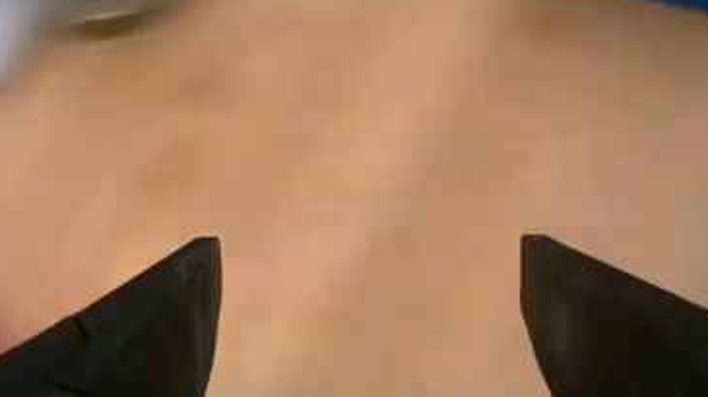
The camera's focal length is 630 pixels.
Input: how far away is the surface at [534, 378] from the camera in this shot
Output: The scene depth at the surface at [534, 378] is 10 inches.
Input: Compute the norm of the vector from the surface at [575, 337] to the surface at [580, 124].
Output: The 3D distance between the surface at [575, 337] and the surface at [580, 124] comes to 10 inches.
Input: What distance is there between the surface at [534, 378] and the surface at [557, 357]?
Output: From the surface at [534, 378] to the surface at [557, 357] it is 7 inches.
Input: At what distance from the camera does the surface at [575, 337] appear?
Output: The camera is separated from the surface at [575, 337] by 4 inches.
